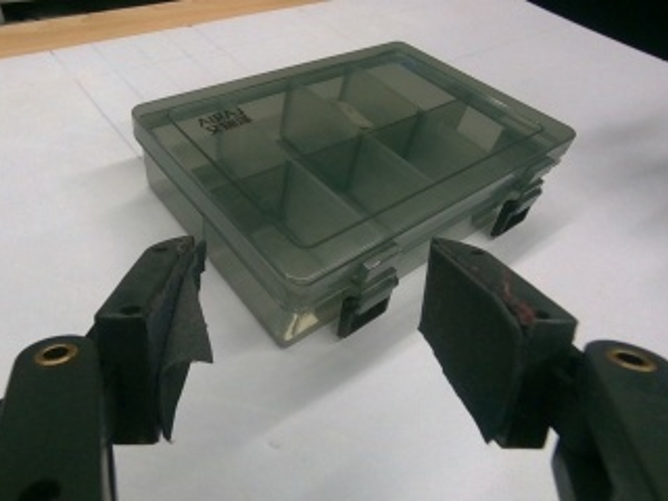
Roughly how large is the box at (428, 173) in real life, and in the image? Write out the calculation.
Actual span ≈ 20.8 cm
Opposite edges: (190, 233), (573, 137)
Apparent span = √((573 - 190)² + (233 - 137)²) = 395 px
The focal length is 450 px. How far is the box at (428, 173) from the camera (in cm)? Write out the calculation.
Distance from the camera = focal length · actual span / apparent span = 450 · 20.8 / 395 = 23.7 cm
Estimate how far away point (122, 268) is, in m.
0.214
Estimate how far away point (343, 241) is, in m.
0.174
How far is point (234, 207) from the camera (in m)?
0.181
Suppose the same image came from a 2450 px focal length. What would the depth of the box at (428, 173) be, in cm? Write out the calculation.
Distance from the camera = focal length · actual span / apparent span = 2450 · 20.8 / 395 = 129.0 cm
